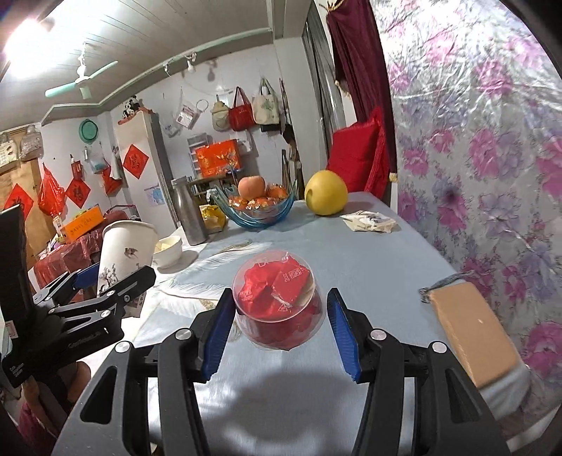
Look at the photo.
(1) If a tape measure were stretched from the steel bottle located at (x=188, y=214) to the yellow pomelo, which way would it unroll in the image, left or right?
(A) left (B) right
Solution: (B) right
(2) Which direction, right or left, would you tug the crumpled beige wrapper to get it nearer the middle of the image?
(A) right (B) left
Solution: (B) left
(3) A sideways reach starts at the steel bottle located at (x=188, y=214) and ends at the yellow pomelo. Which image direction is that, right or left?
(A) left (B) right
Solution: (B) right
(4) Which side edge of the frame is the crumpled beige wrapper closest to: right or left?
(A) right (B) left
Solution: (A) right
